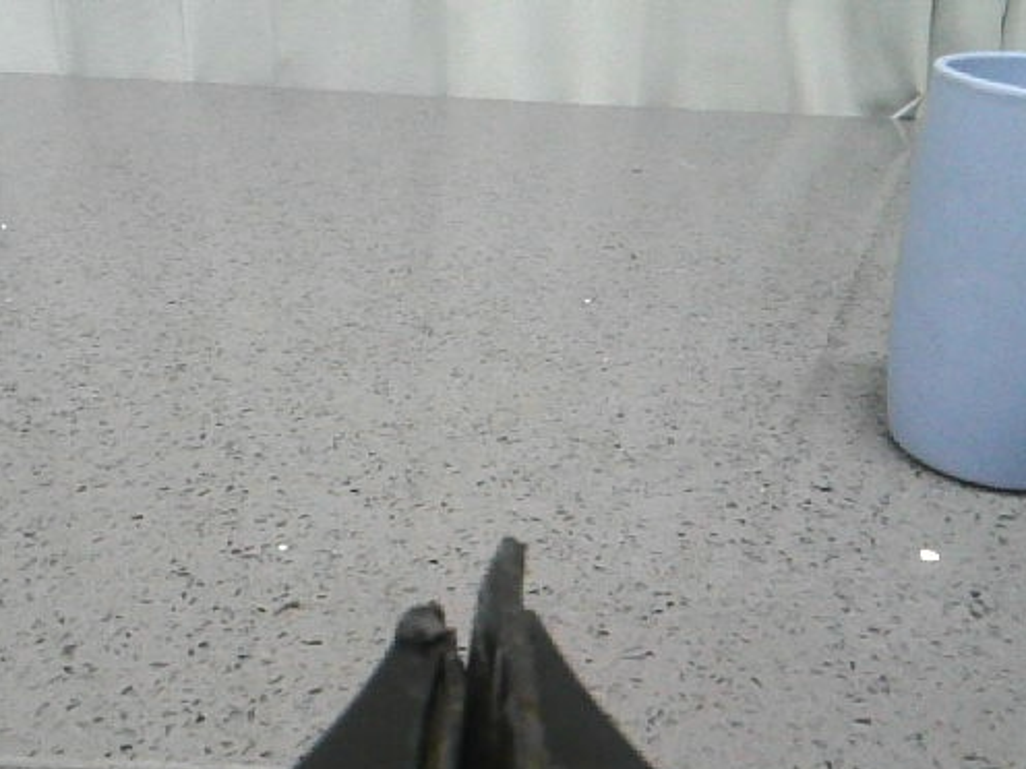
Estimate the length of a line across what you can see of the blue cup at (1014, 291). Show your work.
True size ≈ 12.1 cm
Edge pixels: (1014, 52), (1014, 488)
Size in pixels = 488 − 52 = 436 px
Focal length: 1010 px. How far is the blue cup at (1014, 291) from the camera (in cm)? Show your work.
Depth = focal length × true size ÷ size in pixels = 1010 × 12.1 ÷ 436 = 28.0 cm
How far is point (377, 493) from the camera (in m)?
0.269
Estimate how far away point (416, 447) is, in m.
0.292
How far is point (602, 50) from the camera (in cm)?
72.7
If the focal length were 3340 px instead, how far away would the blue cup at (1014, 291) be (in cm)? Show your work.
Depth = focal length × true size ÷ size in pixels = 3340 × 12.1 ÷ 436 = 92.7 cm
